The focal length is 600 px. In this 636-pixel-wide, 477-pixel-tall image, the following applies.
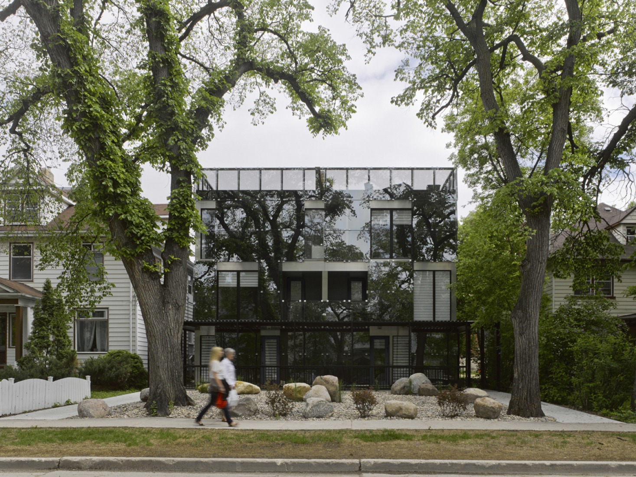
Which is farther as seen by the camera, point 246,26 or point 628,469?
point 246,26

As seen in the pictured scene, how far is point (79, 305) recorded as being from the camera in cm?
1883

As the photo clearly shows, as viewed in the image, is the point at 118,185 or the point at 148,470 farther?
the point at 118,185

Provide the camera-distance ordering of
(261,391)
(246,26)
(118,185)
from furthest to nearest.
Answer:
(261,391)
(246,26)
(118,185)

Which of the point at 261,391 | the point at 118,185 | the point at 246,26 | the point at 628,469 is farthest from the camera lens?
the point at 261,391

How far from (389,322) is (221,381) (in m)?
12.6

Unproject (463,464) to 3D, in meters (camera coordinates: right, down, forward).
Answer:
(2.09, 3.25, 8.69)

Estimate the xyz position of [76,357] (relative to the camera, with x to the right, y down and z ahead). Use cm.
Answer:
(-999, 491, 2498)

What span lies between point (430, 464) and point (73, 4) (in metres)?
14.2

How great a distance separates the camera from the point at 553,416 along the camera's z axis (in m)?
14.9

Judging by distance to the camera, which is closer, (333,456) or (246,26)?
(333,456)

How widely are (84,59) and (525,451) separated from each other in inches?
517

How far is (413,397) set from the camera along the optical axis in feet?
66.1

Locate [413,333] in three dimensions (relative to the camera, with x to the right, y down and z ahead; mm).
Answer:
(4007, 3979, 25328)

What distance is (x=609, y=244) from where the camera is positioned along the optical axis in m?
18.0

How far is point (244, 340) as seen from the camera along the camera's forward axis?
26156mm

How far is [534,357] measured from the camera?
14945 mm

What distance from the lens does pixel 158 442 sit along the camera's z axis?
1021 cm

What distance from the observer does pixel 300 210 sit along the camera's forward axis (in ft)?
86.6

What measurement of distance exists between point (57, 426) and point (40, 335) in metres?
12.1

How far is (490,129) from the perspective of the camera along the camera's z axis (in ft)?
50.9

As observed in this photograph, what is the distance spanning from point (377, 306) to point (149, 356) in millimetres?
11683

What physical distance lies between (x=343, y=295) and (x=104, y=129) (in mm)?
15327
